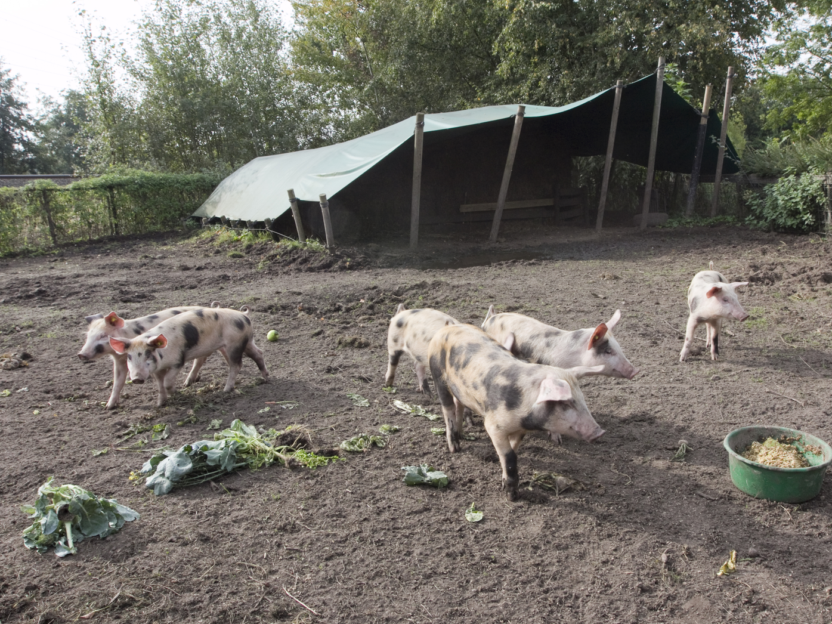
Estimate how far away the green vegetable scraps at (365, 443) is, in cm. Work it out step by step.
Edges: (339, 447), (384, 437)
Physical size: about 31.7 cm
Size in the image = sqrt((384 - 339)^2 + (447 - 437)^2) = 46 px
Focal length: about 610 px
Distance = focal length * physical size / size in the image = 610 * 31.7 / 46 = 420.4 cm
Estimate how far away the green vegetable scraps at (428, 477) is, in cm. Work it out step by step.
Edges: (404, 474), (448, 478)
Physical size: about 27.1 cm
Size in the image = sqrt((448 - 404)^2 + (478 - 474)^2) = 44 px
Distance = focal length * physical size / size in the image = 610 * 27.1 / 44 = 375.7 cm
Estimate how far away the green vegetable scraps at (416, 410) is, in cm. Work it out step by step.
Edges: (392, 404), (441, 416)
Physical size: about 40.1 cm
Size in the image = sqrt((441 - 392)^2 + (416 - 404)^2) = 50 px
Distance = focal length * physical size / size in the image = 610 * 40.1 / 50 = 489.2 cm
